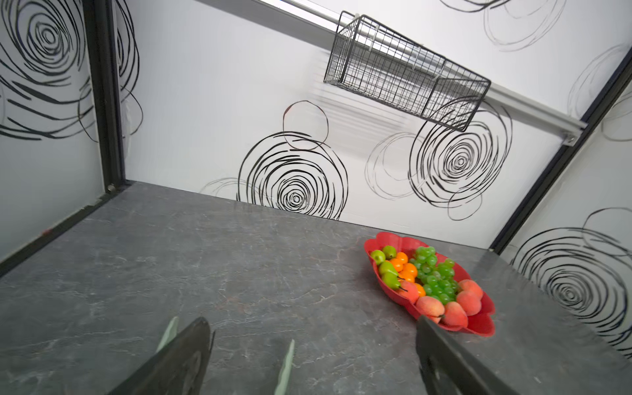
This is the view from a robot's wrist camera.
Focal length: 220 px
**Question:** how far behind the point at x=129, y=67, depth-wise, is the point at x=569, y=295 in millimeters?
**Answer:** 151

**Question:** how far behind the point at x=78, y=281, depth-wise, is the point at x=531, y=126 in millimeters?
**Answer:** 364

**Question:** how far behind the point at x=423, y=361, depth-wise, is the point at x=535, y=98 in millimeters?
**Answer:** 520

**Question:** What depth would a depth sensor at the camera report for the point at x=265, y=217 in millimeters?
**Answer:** 541

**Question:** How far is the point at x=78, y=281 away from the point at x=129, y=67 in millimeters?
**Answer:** 422

